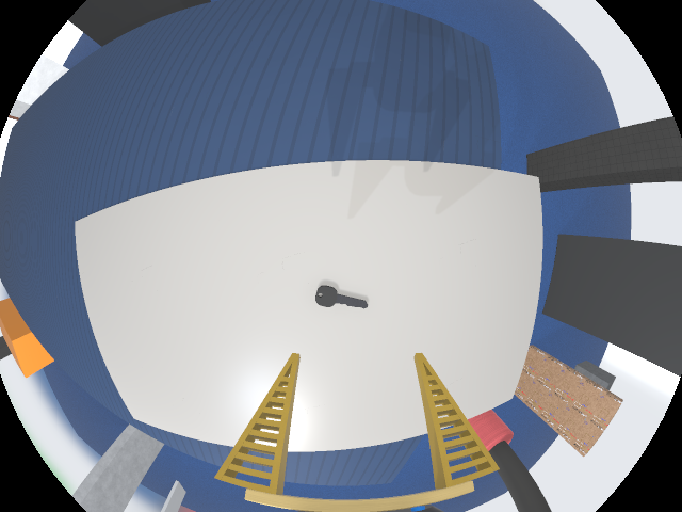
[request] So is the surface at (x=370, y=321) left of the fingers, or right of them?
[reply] Right
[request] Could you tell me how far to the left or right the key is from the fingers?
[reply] 1.7 centimeters to the left
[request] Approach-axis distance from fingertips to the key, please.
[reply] 7.7 centimeters
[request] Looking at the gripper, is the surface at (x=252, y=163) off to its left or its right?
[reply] Left
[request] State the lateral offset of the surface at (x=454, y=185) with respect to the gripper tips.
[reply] 10.3 centimeters to the right
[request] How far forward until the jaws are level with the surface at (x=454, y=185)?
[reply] 13.4 centimeters
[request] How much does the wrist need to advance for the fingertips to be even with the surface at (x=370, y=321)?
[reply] 7.3 centimeters
